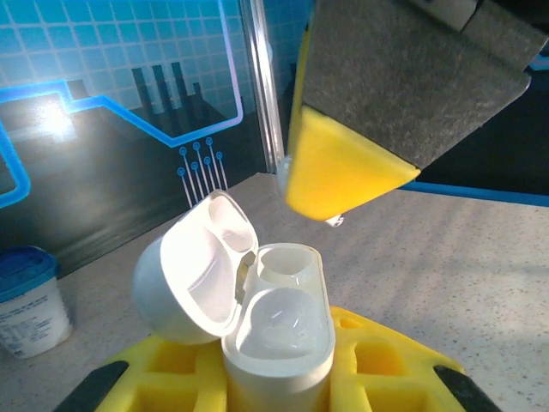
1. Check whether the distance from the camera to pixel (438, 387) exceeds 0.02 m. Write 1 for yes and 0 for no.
1
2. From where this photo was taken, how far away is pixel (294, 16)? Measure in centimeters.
approx. 72.7 cm
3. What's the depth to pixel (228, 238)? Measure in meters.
approx. 0.087 m
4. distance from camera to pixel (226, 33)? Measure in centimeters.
approx. 74.3 cm
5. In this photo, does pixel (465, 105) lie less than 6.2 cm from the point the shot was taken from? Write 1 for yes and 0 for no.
0
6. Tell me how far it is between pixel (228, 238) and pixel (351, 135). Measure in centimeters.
approx. 4.1 cm
